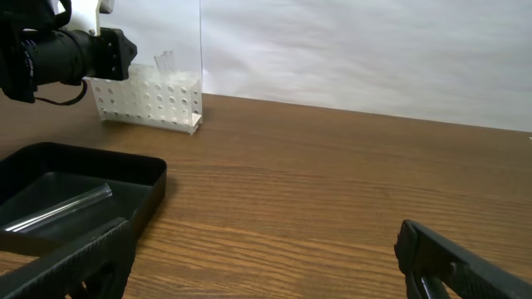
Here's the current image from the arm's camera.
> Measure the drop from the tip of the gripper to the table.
approx. 17.8 centimeters
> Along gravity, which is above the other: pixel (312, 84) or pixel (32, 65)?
pixel (32, 65)
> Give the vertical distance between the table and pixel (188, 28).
approx. 14.1 centimeters
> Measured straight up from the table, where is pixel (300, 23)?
approx. 17.3 centimeters
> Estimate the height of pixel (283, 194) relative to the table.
approx. 0.0 centimeters
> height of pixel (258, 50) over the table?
approx. 11.1 centimeters
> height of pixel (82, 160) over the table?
approx. 3.0 centimeters
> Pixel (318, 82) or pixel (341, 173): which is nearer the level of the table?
pixel (341, 173)
